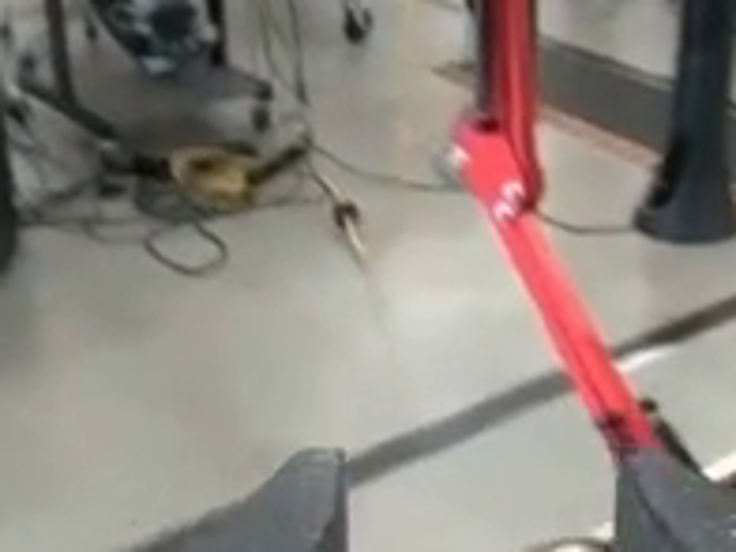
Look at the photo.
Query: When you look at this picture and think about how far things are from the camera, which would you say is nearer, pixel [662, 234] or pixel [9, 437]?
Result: Pixel [9, 437] is the nearer one.
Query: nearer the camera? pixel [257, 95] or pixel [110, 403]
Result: It's pixel [110, 403].
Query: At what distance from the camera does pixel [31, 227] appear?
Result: Roughly 3.05 meters.
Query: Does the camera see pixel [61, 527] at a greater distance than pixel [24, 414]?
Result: No
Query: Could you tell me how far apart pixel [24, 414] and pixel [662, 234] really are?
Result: 1.53 meters or so.
